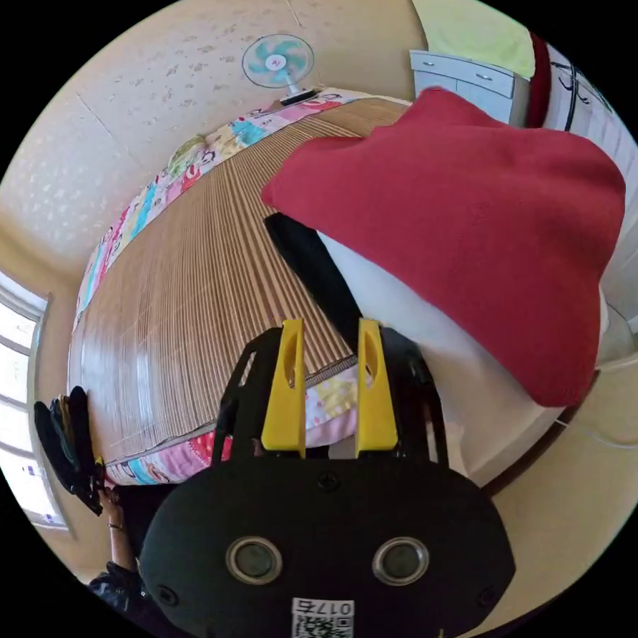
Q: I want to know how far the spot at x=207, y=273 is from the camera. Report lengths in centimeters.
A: Estimated at 36.2 cm.
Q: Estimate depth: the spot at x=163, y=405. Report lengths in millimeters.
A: Depth: 291 mm.
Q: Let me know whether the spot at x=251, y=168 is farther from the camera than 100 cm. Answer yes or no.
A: no
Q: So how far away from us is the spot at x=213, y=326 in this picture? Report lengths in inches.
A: That's 12.3 in.
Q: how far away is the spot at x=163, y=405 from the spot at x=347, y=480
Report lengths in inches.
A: Around 16.0 in, point to point.
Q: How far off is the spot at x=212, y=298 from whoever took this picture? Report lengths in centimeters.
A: Maybe 33.3 cm.
